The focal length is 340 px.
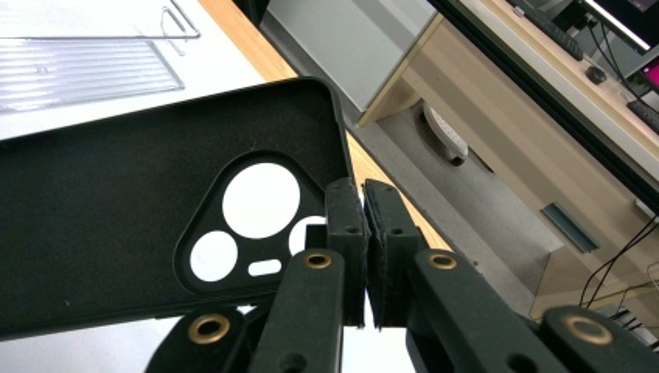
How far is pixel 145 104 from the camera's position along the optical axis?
36.0cm

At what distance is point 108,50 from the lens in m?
0.376

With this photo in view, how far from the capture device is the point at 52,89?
0.317 metres

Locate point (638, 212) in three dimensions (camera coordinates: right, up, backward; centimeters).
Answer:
(100.9, -8.5, -109.5)

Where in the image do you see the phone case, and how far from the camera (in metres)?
(100, 233), 0.104 metres

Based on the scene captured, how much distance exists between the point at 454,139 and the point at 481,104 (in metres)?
0.530

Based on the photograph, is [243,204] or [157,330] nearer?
[157,330]

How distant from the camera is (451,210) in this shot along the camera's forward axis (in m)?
1.623

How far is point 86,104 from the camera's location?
0.328 meters

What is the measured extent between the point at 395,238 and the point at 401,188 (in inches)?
59.55

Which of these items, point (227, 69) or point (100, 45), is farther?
point (227, 69)

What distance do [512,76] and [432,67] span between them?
50.9cm

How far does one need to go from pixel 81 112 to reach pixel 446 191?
5.287ft

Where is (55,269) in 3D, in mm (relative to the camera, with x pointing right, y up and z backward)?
(-82, -25, -101)

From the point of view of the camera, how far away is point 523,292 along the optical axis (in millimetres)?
1507

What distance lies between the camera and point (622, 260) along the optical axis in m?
1.163

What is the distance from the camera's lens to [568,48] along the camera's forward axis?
124.2cm

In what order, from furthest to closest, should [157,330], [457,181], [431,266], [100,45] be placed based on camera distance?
[457,181]
[100,45]
[157,330]
[431,266]
